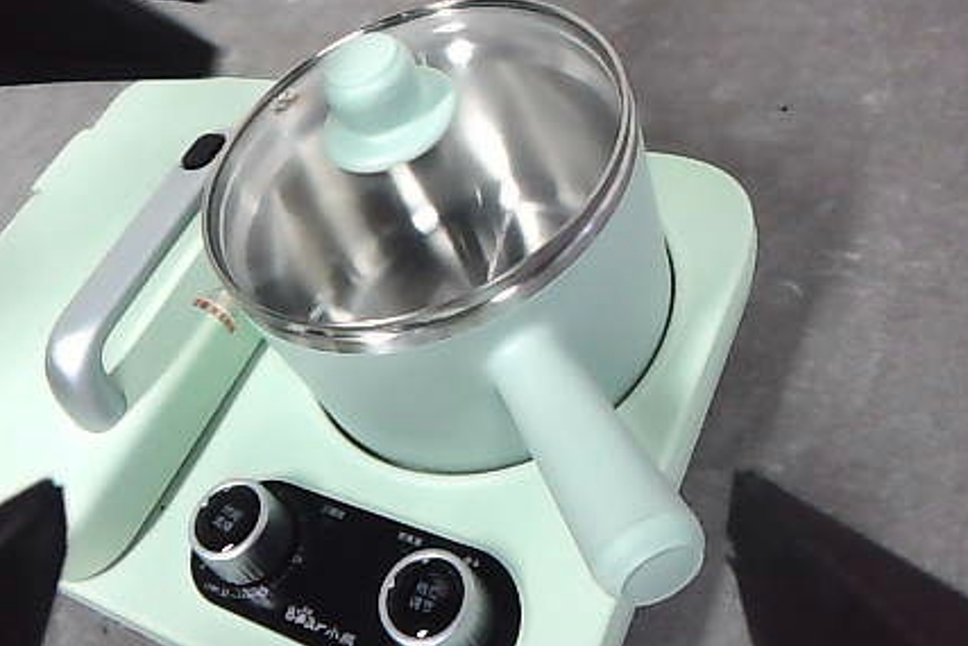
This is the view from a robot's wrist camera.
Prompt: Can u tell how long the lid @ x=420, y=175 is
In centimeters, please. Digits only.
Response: 14.9

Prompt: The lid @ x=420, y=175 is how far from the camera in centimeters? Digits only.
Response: 32.9

